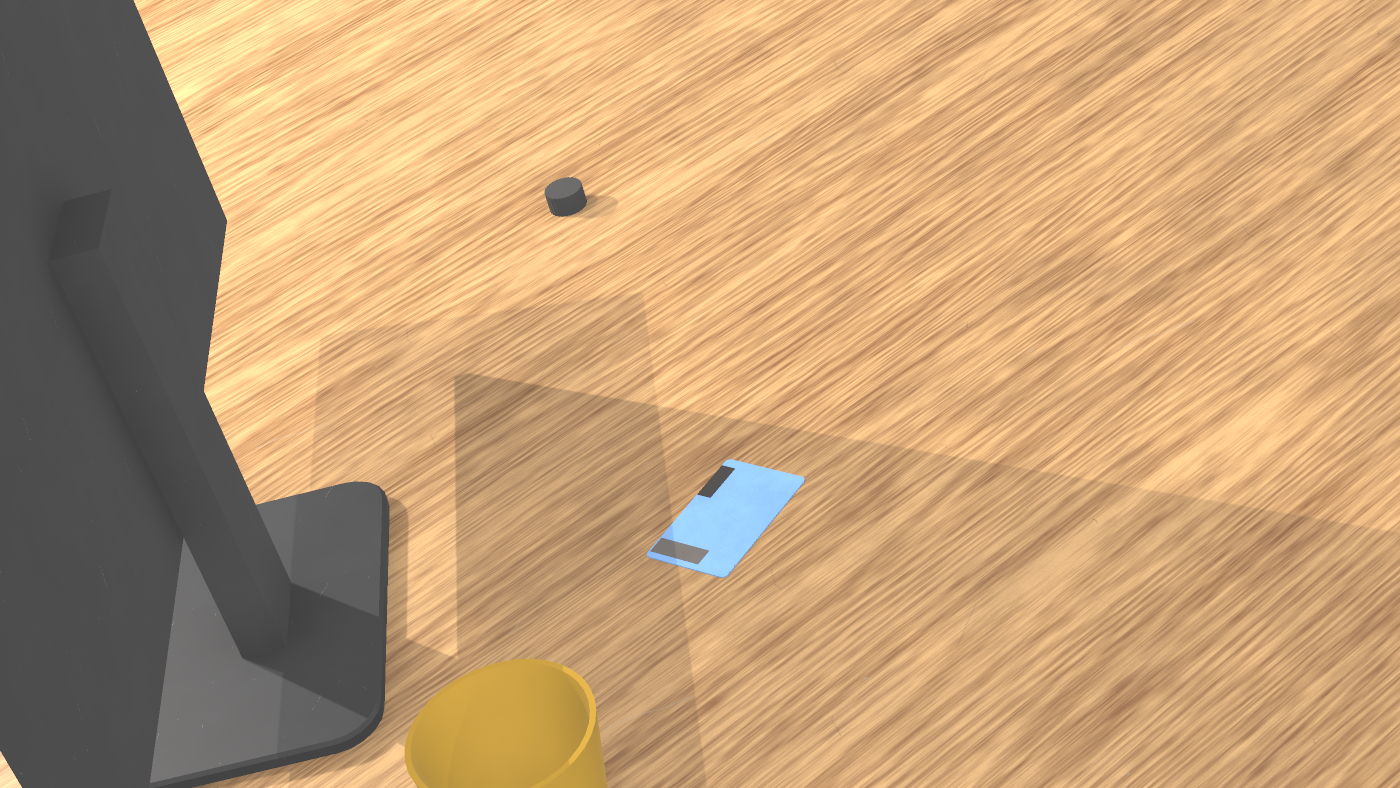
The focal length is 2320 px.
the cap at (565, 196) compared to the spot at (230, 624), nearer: spot at (230, 624)
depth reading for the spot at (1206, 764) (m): 1.07
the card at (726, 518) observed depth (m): 1.29
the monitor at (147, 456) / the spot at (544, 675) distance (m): 0.25
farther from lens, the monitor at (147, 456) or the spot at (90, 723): monitor at (147, 456)
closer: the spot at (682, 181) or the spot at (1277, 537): spot at (1277, 537)
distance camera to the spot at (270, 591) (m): 1.27
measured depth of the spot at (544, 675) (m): 1.10
